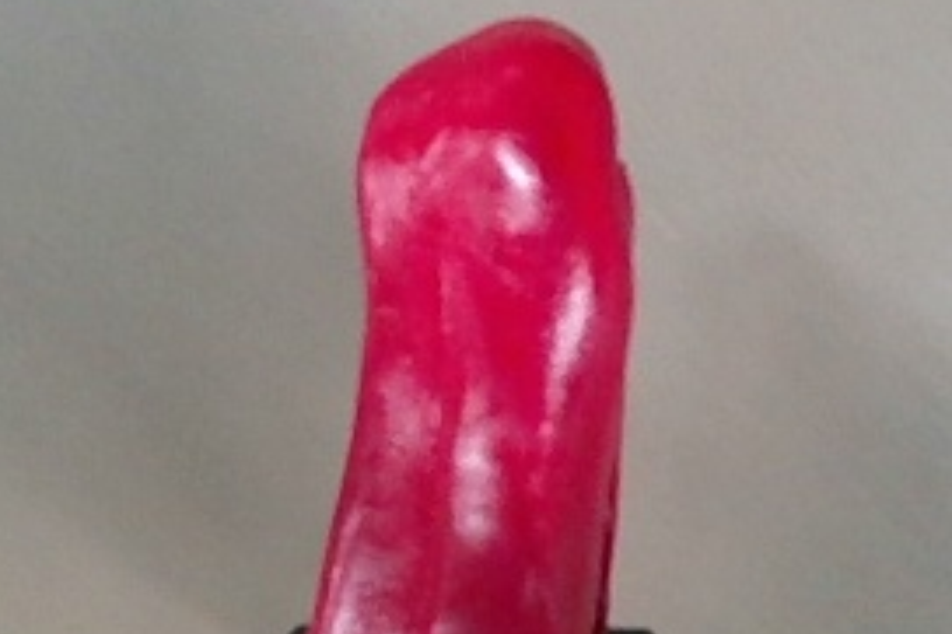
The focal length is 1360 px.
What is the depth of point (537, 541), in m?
0.12
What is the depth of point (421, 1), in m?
0.27
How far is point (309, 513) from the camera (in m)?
0.28
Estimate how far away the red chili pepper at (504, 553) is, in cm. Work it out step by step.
True span: about 2.6 cm
Edge pixels: (327, 538), (609, 563)
Apparent span = sqrt((609 - 327)^2 + (563 - 538)^2) = 283 px
Distance = focal length * true span / apparent span = 1360 * 2.6 / 283 = 12.5 cm
